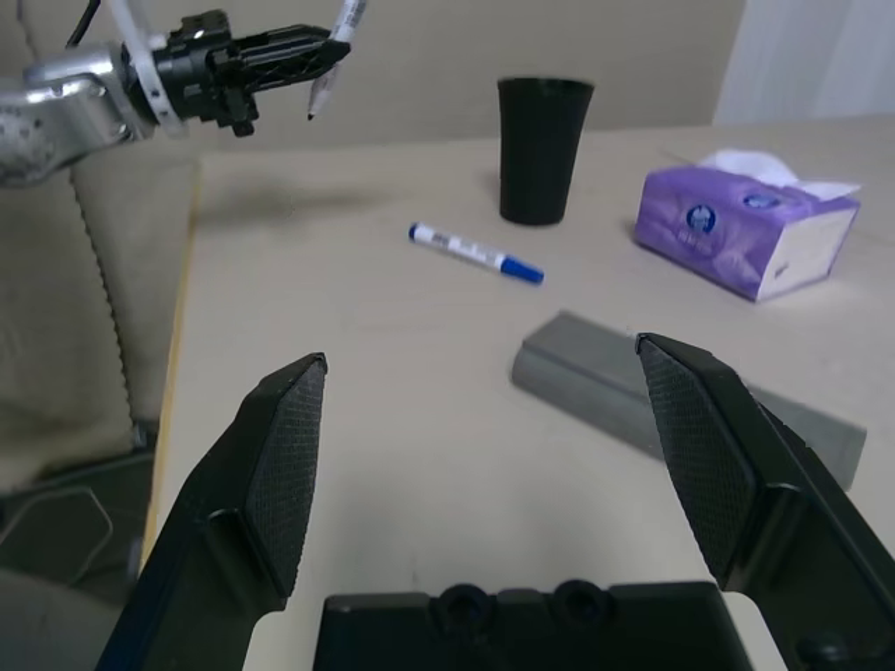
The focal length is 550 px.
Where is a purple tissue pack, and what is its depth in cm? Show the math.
Position in the image: (765, 241)
Edge pixels: (731, 290), (755, 181)
Apparent span = √((755 - 731)² + (290 - 181)²) = 112 px
Actual span ≈ 8.2 cm
Distance from the camera = focal length · actual span / apparent span = 550 · 8.2 / 112 = 40.3 cm
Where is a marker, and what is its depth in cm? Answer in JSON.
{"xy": [462, 248], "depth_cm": 43.7}
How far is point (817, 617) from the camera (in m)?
0.074
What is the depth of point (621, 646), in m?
0.058
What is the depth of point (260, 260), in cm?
43.3
